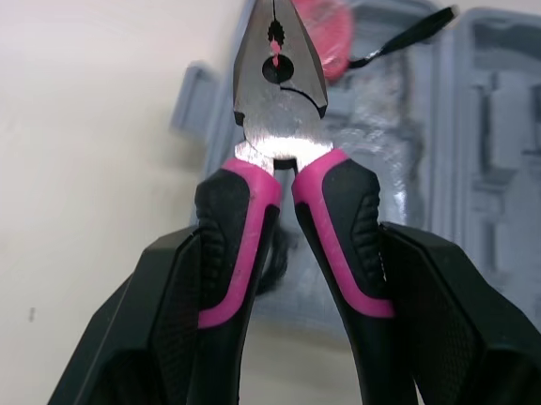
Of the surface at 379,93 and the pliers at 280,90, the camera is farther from the surface at 379,93.
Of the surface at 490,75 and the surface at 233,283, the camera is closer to the surface at 233,283.
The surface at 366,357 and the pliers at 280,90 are 2.9 in apart.
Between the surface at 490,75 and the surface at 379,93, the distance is 2.6 in.
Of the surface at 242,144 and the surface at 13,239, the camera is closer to the surface at 242,144.
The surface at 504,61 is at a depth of 9.0 in.
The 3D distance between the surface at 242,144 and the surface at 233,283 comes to 1.6 in.
